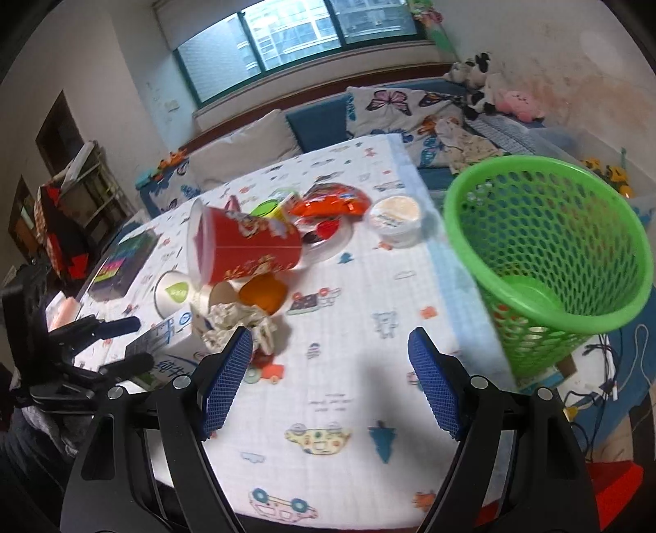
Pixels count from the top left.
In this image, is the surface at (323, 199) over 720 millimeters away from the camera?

no

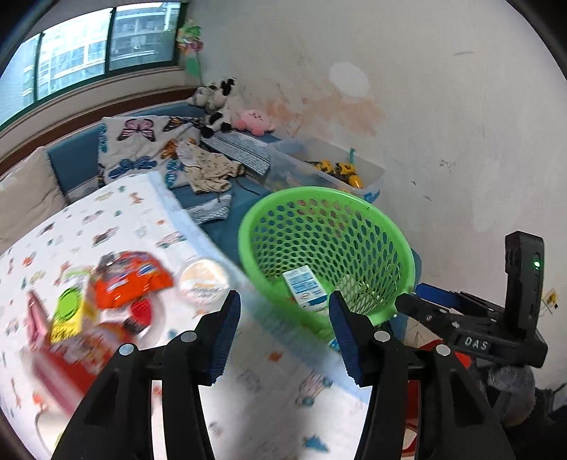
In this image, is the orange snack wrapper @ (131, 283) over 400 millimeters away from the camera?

no

